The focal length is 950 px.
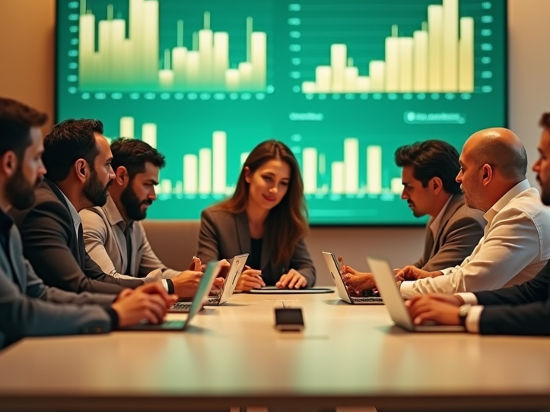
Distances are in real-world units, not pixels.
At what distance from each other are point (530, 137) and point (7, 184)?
3.63 meters

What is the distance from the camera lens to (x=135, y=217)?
14.1 ft

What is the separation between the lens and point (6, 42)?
5.43 metres

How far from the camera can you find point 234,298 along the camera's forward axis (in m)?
3.58

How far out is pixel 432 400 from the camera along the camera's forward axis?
1591 millimetres

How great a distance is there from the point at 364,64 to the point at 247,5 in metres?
0.74

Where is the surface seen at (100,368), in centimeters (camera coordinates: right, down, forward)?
(-33, 31, 182)

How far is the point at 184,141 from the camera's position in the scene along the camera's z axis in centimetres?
533

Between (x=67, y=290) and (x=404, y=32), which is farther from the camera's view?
(x=404, y=32)

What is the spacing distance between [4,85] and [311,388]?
13.9ft

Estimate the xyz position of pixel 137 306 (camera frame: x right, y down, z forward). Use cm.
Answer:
(-34, 25, 240)

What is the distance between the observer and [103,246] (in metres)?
3.90

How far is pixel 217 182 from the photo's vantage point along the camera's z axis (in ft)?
17.5

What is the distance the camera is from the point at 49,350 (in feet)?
6.65

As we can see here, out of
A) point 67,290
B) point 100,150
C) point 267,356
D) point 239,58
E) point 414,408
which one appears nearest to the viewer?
point 414,408

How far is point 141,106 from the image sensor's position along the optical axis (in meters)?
5.35

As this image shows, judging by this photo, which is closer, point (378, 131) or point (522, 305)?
point (522, 305)

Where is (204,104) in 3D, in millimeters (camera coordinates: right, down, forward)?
(-397, -570, 5341)

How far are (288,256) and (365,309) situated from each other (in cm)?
145

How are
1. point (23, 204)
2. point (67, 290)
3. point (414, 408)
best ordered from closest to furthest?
point (414, 408)
point (23, 204)
point (67, 290)

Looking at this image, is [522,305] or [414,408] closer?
[414,408]

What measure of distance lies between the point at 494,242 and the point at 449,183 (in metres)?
0.97

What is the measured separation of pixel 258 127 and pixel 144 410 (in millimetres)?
3831
